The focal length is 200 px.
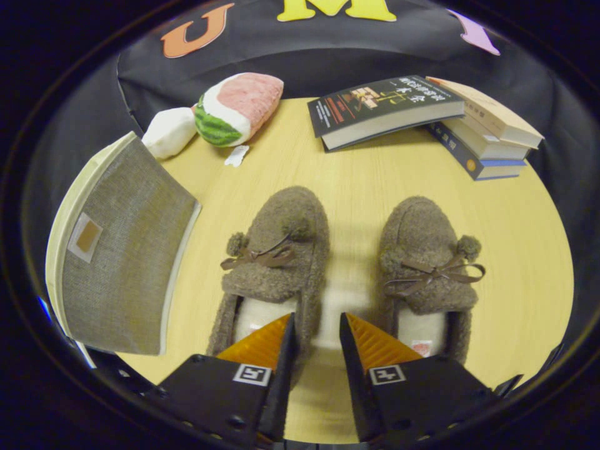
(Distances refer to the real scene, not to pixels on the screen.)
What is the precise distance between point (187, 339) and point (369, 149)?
40.4 centimetres

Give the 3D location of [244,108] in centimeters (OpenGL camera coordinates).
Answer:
(-10.3, 22.7, -28.0)

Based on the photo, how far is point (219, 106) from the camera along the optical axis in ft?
0.86

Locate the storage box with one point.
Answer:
(120, 249)

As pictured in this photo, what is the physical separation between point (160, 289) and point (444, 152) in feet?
1.68

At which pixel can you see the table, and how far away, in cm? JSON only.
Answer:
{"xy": [357, 175], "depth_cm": 26.6}

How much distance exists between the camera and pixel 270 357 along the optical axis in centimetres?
8.1

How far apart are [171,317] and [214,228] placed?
0.15 meters

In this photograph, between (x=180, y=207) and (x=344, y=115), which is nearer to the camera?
(x=180, y=207)

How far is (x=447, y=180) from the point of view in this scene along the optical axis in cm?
23.8

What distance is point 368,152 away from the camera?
0.29 metres

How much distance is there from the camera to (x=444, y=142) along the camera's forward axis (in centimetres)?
27.5

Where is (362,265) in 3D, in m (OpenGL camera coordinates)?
(0.060, -0.045, -0.187)

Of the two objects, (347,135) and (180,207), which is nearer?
(180,207)

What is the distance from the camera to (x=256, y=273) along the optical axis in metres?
0.14

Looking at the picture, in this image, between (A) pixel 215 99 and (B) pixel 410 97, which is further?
(A) pixel 215 99

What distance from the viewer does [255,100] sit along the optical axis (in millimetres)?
301

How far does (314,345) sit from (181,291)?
0.566 feet

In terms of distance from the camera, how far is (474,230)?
0.610 ft
